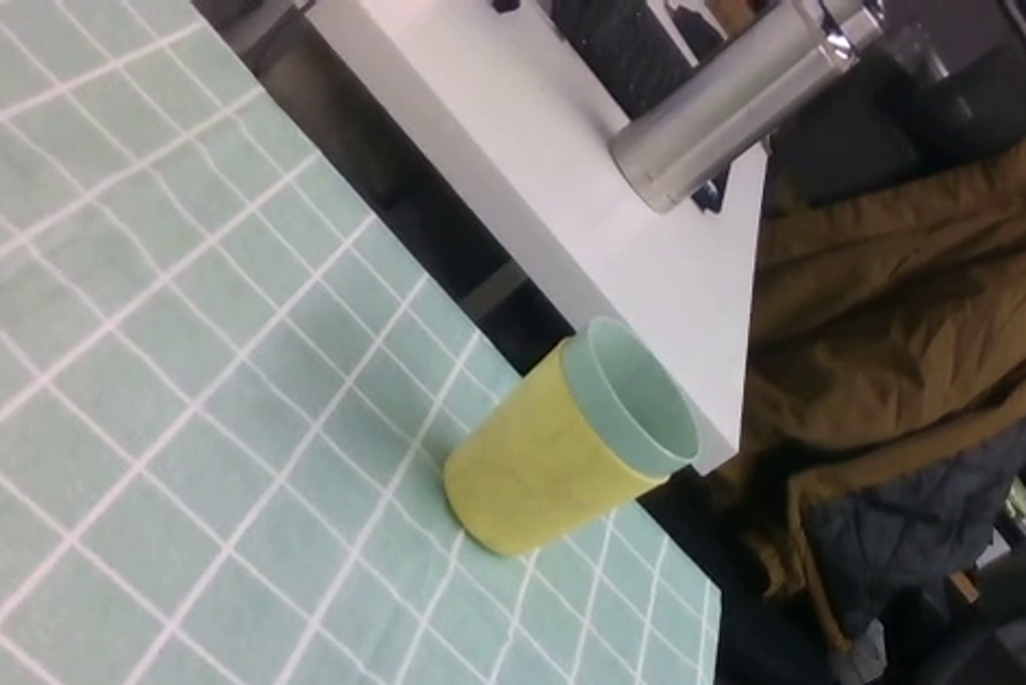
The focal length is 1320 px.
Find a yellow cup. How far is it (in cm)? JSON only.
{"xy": [561, 446], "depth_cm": 55.1}
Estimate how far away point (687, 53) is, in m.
1.585
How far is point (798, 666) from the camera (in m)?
1.689
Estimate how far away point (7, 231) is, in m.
0.452
